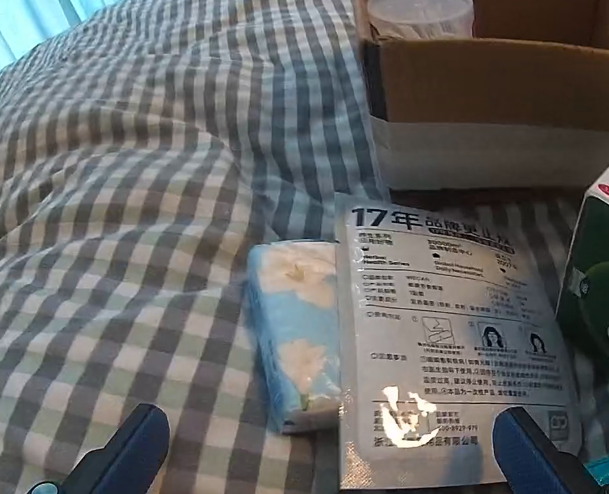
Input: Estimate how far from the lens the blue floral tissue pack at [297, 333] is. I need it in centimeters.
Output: 13.3 centimeters
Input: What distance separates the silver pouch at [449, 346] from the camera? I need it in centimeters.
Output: 13.5 centimeters
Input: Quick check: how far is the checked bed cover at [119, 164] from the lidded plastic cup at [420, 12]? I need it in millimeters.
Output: 190 millimeters
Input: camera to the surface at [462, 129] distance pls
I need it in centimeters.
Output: 16.5 centimeters
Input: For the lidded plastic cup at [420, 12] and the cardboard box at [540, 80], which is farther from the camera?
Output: the lidded plastic cup
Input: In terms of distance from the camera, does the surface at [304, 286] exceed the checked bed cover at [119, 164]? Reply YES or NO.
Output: NO
